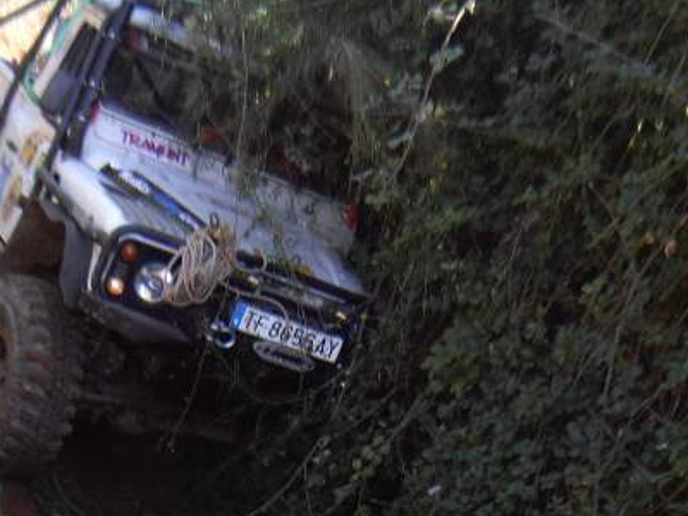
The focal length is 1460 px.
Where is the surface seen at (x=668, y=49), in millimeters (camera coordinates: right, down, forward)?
(1130, -728, 5140)

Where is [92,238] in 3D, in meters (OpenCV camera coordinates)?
(-0.99, -0.08, 5.75)

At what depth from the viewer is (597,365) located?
4984 millimetres

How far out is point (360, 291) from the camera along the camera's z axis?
6068 millimetres

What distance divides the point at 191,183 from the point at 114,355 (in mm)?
853

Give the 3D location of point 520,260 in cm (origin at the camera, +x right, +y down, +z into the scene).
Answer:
(66, 1, 549)

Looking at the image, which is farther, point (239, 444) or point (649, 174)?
point (239, 444)

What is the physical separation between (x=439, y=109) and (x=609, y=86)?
82cm

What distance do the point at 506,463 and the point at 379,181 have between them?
53.4 inches

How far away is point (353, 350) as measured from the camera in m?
5.95

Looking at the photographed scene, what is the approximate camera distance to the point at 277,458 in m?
6.43

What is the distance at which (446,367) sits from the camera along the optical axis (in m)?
5.52

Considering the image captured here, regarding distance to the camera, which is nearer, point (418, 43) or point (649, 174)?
point (649, 174)

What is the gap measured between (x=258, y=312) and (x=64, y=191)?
1051mm

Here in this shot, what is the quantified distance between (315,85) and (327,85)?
0.20 ft

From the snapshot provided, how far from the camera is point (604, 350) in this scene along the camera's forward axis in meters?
4.96

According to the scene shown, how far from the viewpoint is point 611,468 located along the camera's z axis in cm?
475

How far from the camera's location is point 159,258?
221 inches

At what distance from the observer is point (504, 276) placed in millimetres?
5507

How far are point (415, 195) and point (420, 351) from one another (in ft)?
2.11

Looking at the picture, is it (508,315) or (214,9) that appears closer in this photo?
(508,315)
